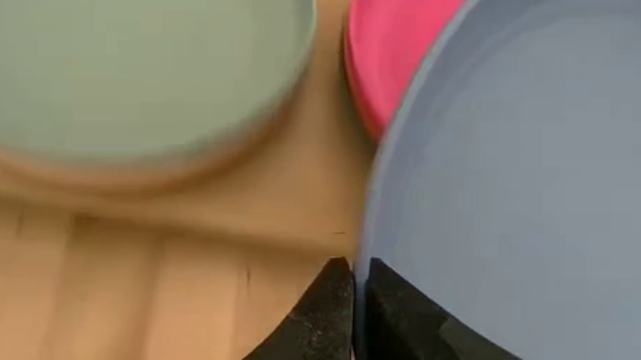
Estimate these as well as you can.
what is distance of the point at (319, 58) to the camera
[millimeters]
263
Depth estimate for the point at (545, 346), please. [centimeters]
13.2
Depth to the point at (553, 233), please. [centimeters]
13.4
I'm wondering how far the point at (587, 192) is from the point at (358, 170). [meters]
0.119
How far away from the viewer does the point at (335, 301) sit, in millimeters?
80
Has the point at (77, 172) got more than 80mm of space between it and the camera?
Yep
